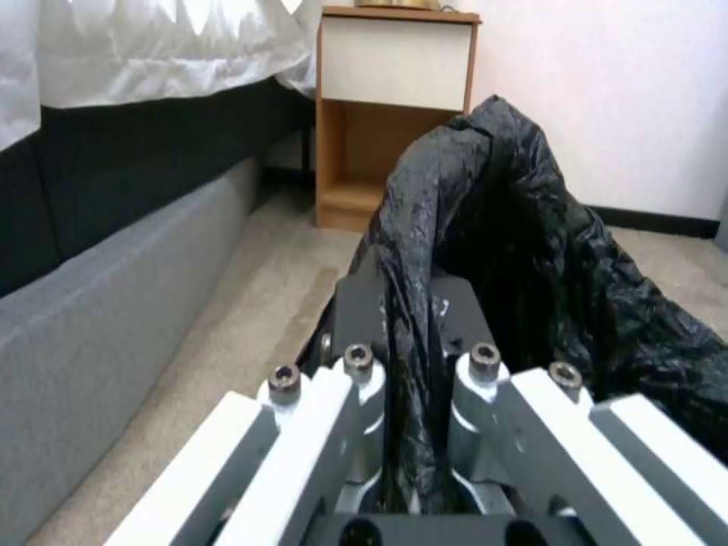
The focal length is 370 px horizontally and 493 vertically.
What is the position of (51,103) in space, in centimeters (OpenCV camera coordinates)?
(-29.9, -12.2, 35.2)

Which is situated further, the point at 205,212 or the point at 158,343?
the point at 205,212

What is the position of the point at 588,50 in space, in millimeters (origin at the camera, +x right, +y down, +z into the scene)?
(675, -501, 1105)

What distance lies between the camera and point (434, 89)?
926mm

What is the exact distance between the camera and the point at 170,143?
569mm

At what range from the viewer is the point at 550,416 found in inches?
2.82

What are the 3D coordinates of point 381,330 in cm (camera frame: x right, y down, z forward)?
(0.5, 1.2, 10.2)

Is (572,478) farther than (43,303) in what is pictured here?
No

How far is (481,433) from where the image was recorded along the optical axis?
0.293ft

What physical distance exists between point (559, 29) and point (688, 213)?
2.019 ft

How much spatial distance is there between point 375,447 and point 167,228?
57.2cm

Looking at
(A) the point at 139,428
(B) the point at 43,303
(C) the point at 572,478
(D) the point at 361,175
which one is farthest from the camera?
(D) the point at 361,175

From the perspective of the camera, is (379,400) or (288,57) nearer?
(379,400)

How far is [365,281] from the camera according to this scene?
12.0cm

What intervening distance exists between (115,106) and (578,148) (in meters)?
1.252

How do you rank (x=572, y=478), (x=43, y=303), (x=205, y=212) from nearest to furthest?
(x=572, y=478) → (x=43, y=303) → (x=205, y=212)

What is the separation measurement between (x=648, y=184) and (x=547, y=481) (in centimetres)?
143.8

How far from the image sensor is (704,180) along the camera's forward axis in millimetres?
1144

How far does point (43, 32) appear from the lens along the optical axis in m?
0.307

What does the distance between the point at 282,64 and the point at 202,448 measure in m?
0.828

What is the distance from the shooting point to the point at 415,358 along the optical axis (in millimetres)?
105

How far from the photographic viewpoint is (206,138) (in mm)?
663

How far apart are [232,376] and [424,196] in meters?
0.532
